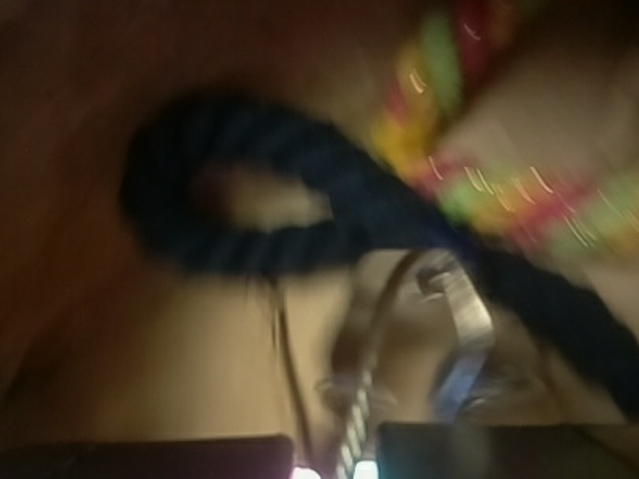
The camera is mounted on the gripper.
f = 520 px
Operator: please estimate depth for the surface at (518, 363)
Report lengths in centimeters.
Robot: About 12.9 centimeters.
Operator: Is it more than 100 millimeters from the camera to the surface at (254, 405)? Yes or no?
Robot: Yes.
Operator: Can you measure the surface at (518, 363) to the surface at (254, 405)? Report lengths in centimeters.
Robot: About 7.3 centimeters.
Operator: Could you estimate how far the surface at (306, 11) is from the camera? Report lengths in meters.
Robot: About 0.128 meters.
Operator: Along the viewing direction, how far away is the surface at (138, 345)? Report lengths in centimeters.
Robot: About 16.1 centimeters.
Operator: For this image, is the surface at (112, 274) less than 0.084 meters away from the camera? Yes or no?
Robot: No.
